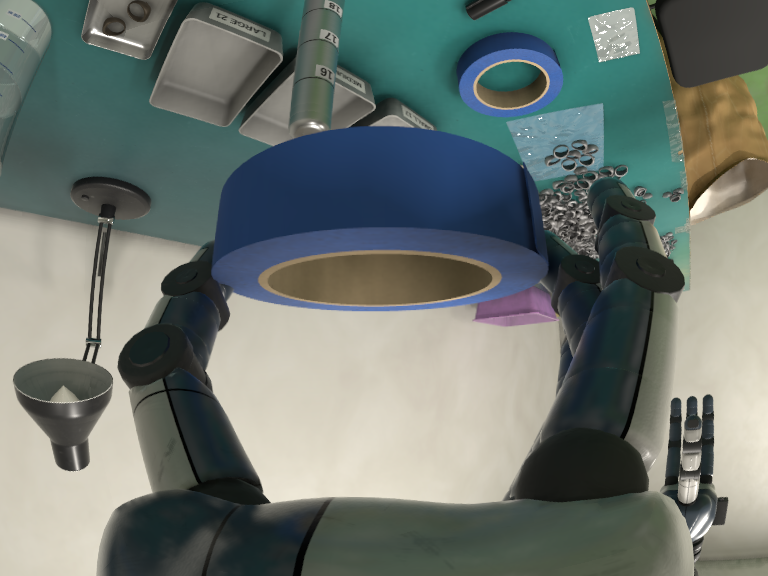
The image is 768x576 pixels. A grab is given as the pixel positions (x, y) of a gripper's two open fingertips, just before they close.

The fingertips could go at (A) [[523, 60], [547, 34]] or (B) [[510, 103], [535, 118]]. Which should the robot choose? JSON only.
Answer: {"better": "A", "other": "finger_hits_object"}

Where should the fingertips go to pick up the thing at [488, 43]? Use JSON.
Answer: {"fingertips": [[449, 85], [486, 77]]}

